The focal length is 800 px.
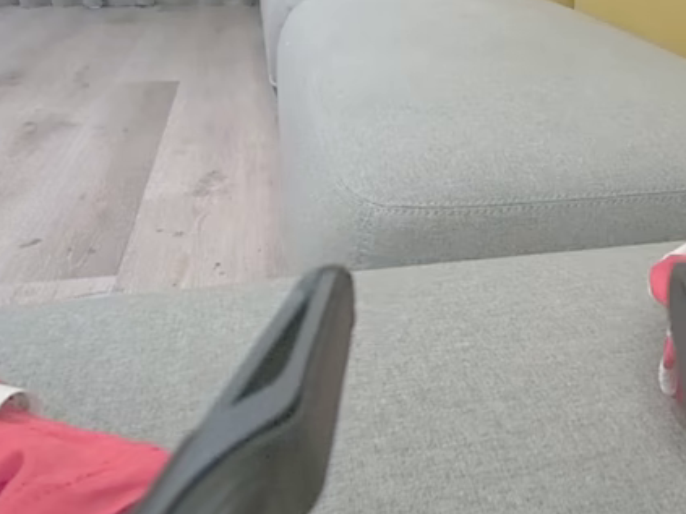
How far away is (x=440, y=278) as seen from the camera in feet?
1.380

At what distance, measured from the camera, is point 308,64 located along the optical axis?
42.16 inches

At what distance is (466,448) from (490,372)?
0.161 ft

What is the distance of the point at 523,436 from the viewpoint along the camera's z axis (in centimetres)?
28.2

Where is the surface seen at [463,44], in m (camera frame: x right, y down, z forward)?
(0.151, -0.269, 0.985)

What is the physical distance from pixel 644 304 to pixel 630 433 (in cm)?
11.2

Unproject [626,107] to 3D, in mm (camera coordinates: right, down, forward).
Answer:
(278, -147, 743)

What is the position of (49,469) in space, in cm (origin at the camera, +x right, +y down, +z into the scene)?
(-6.5, 4.8, 19.7)

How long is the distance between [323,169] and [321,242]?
0.073 metres

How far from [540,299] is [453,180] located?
0.875 ft

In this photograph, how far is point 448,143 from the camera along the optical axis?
26.76 inches

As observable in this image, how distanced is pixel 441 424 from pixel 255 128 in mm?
1632

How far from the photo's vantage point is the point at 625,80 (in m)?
0.846

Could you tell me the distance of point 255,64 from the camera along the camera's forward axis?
8.136 ft

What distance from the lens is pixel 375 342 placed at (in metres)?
0.356

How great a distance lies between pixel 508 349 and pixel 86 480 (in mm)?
193

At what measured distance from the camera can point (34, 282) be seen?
4.091ft

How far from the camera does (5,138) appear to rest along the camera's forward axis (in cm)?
187.1
